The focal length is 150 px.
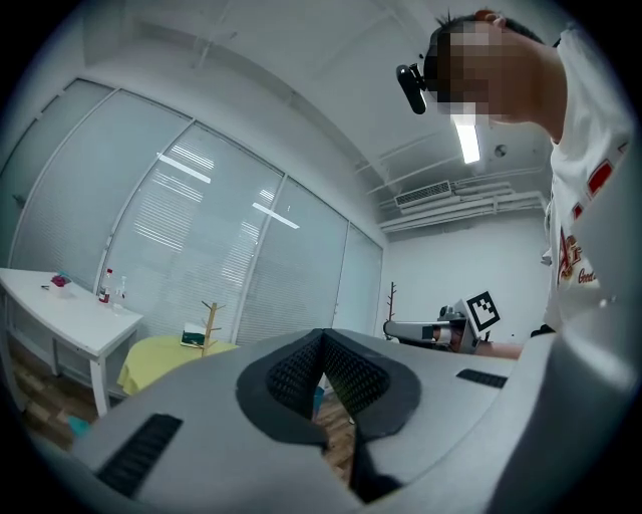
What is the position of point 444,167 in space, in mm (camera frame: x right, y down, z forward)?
(1991, -1431, 1825)

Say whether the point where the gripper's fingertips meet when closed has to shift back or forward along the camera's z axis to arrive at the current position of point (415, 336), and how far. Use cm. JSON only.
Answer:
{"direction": "forward", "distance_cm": 8.3}

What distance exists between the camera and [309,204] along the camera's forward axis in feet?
5.512

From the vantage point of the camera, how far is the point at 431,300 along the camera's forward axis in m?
2.029

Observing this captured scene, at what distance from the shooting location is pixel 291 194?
1529 mm

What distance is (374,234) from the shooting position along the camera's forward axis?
260.9cm

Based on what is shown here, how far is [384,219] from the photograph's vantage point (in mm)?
2953

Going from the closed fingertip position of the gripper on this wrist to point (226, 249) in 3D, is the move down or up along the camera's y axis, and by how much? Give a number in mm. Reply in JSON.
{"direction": "up", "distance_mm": 103}

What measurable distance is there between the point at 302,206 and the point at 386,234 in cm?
206.3

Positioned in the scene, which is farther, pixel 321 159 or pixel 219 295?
pixel 321 159

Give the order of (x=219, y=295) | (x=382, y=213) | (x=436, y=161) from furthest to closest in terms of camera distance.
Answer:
(x=382, y=213) → (x=436, y=161) → (x=219, y=295)

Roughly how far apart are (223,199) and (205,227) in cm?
27.9

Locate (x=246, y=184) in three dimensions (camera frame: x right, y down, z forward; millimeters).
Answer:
(-676, -648, 1213)

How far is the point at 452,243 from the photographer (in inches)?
82.10

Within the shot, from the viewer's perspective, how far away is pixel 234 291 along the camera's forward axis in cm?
108.1

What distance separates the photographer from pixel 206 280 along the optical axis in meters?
0.949

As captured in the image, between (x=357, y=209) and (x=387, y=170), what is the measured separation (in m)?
0.883

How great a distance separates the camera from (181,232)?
851mm

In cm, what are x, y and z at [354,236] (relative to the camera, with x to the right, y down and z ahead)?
(49.1, -28.6, 218.3)

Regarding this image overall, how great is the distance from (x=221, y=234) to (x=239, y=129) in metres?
1.118

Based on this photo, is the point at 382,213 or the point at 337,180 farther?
the point at 382,213

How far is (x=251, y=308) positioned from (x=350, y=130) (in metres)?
2.487

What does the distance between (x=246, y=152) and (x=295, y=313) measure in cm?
166.0

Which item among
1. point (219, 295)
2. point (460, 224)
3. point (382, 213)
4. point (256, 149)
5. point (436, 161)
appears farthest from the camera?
point (382, 213)

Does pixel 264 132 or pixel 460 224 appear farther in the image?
pixel 460 224

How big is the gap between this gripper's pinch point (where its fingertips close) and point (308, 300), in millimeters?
1484

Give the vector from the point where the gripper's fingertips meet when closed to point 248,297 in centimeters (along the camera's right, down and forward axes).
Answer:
(-60.3, 28.9, 103.4)
